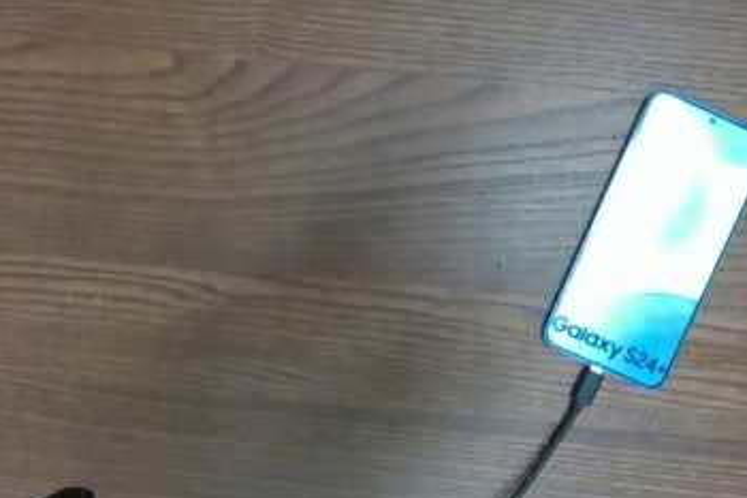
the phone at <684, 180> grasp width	7.4 centimetres
